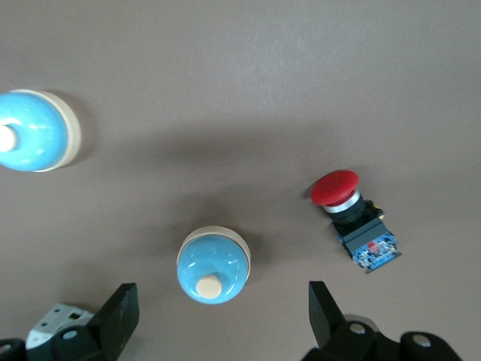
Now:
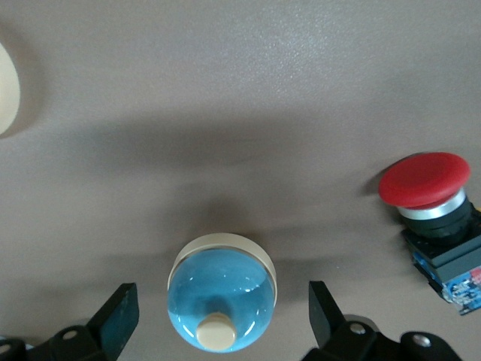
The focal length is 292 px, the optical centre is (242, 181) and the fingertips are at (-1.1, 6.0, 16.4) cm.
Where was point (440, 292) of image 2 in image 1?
[352, 259]
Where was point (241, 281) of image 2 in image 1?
[225, 256]
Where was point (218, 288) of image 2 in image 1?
[210, 260]
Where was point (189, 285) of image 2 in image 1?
[191, 259]
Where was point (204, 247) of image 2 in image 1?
[201, 235]
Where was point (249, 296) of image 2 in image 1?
[231, 266]
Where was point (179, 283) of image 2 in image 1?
[185, 258]
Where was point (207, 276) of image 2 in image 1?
[203, 252]
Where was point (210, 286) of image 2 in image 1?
[205, 258]
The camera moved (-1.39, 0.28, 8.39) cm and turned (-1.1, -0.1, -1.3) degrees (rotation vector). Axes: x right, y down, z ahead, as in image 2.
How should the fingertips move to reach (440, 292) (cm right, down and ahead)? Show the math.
In image 1: (352, 259)
Lens distortion: small
Without the rotation = (352, 259) rotated by (1.1, 0.1, 1.3) degrees = (350, 256)
Disparity in x = 350 - 440 = -90 px
Pixels from centre = 350 - 242 = 108 px
Depth = (focal length * move right - pixels from centre * move ahead) / disparity = (292 * (-1.39) - 108 * 8.39) / (-90) = (-405.88 - 906.12) / (-90) = -1312 / (-90) = 14.6 cm
Right of the camera ~ 10.1 cm
Down from the camera ~ 5.6 cm
Offset = (right, down, depth) - fingertips = (10.1, 5.6, 14.6) - (-1.1, 6.0, 16.4) = (11.2, -0.4, -1.8) cm
Would closing now pinch that exact spot? no
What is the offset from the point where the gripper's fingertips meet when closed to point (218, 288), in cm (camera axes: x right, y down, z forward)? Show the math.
In image 1: (210, 260)
Lens distortion: small
Without the rotation = (210, 260) rotated by (1.1, 0.1, 1.3) degrees = (209, 253)
Disparity in y = 253 - 288 = -35 px
Pixels from centre = 253 - 181 = 72 px
Depth = (focal length * move down - pixels from centre * move ahead) / disparity = (292 * 0.28 - 72 * 8.39) / (-35) = (81.76 - 604.08) / (-35) = -522.32 / (-35) = 14.9 cm
Right of the camera = (x - centre x) * depth / focal length = (218 - 242) * 14.9 / 292 = -1.2 cm
Down from the camera = (y - centre y) * depth / focal length = (288 - 181) * 14.9 / 292 = 5.5 cm
Offset = (right, down, depth) - fingertips = (-1.2, 5.5, 14.9) - (-1.1, 6.0, 16.4) = (-0.1, -0.5, -1.5) cm
Would closing now pinch that exact spot? yes
